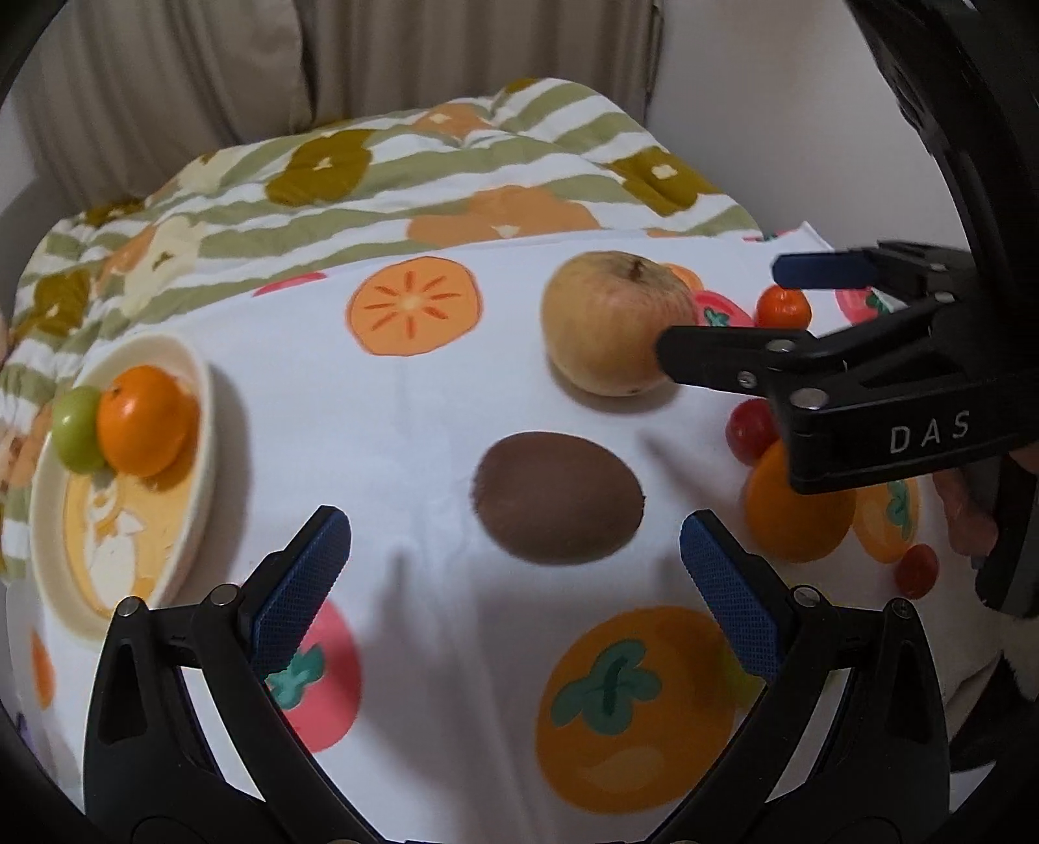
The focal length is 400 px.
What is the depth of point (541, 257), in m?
0.26
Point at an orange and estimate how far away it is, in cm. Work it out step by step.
Location: (416, 306)
Edge pixels: (348, 328), (476, 286)
Span in pixels = √((476 − 348)² + (328 − 286)²) = 135 px
Physical span ≈ 8.1 cm
Distance from the camera = focal length × physical span / span in pixels = 400 × 8.1 / 135 = 24.0 cm
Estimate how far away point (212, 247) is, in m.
0.53
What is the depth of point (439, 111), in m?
0.82
